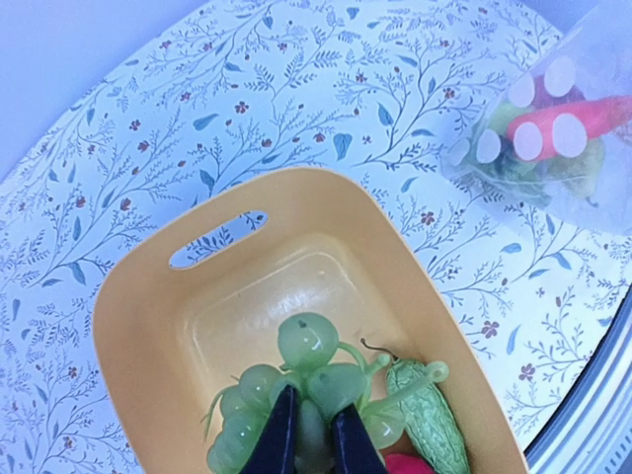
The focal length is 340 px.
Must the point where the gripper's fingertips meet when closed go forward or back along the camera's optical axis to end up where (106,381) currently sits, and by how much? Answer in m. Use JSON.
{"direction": "forward", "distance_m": 0.079}

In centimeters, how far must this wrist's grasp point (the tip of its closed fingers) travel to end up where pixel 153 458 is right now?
16.0

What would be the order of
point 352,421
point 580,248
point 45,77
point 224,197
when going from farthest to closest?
point 45,77
point 580,248
point 224,197
point 352,421

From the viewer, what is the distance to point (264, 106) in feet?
1.180

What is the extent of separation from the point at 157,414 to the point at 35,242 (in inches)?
12.08

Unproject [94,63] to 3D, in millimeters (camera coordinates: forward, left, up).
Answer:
(382, 323, 250)

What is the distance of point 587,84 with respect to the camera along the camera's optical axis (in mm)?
155

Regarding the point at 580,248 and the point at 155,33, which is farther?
the point at 155,33

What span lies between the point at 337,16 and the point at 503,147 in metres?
0.306

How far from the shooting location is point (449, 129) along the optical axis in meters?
0.338

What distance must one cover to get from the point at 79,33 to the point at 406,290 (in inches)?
19.93

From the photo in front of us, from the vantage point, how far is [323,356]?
98 millimetres

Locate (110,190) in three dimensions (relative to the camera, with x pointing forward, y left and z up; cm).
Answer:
(34.6, 23.9, 5.0)

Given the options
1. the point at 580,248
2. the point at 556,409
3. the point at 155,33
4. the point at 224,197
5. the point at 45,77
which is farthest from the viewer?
the point at 155,33

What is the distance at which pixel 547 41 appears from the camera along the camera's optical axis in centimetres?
37.5

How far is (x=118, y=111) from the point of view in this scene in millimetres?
379

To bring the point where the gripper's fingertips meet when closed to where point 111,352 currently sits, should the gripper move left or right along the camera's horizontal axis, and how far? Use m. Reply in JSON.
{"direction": "left", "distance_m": 0.137}

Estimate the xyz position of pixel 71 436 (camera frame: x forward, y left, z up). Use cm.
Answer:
(26.7, 27.6, -23.3)

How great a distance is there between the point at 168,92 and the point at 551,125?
414 mm

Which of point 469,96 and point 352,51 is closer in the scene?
point 469,96

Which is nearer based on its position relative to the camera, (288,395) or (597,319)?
(288,395)

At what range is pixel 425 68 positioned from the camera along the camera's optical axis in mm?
363

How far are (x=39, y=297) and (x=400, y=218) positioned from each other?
42.9 centimetres

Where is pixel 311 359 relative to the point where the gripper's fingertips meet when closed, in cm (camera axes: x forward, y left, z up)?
(0.3, 0.1, 1.4)

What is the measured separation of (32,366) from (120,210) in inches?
9.23

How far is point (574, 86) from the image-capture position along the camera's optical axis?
0.538 feet

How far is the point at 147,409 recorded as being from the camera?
19.5 cm
